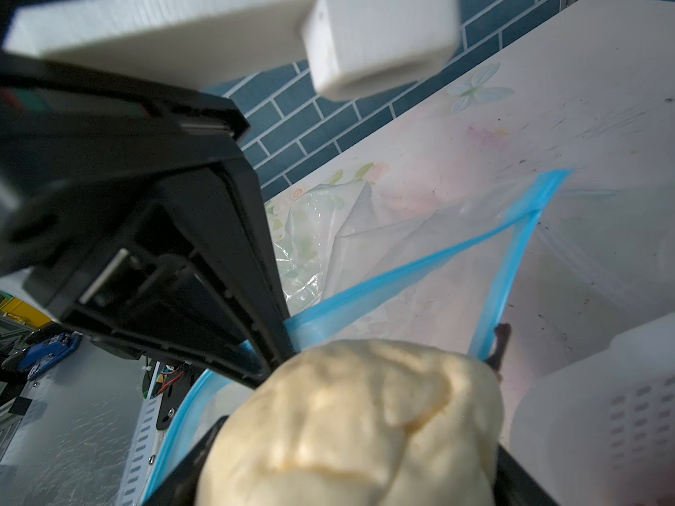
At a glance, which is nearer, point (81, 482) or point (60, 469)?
point (81, 482)

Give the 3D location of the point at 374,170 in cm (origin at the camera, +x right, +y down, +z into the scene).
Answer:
(6.2, -12.4, 46.8)

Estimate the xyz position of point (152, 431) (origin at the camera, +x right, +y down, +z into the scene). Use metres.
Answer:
(-0.247, 0.223, 0.374)

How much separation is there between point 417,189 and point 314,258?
0.169m

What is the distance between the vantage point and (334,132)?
0.576m

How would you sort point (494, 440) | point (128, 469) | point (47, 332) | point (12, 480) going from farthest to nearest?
point (47, 332), point (12, 480), point (128, 469), point (494, 440)

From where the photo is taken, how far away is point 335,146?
595mm

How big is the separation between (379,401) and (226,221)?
0.061 m

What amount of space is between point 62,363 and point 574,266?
2.992 ft

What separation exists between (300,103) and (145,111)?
507mm

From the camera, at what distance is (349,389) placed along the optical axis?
6.5cm

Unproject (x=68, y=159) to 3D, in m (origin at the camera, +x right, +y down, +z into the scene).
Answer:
(-0.048, -0.015, 0.052)

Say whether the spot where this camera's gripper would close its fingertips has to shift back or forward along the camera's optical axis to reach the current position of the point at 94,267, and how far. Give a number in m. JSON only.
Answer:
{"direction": "back", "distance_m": 0.017}

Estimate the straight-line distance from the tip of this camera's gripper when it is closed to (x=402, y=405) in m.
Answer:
0.040

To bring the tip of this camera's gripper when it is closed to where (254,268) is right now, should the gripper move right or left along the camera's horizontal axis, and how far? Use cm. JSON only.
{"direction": "left", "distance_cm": 2.6}

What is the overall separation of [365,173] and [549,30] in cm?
35.4

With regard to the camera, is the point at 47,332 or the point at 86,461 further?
the point at 47,332

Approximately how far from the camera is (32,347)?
63.0 cm

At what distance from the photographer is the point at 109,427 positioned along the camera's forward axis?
1.380ft

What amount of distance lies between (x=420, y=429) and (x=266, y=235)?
72 millimetres

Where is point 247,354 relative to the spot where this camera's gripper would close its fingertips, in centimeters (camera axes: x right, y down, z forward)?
(-3.4, -1.8, 1.4)

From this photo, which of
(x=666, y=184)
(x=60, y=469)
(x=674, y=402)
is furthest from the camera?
(x=60, y=469)

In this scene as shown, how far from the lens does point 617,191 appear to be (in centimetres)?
26.5

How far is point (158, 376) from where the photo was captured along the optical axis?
1.414ft

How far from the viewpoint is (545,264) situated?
10.17 inches

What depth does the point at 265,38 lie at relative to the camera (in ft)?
0.229

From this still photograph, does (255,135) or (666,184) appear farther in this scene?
(255,135)
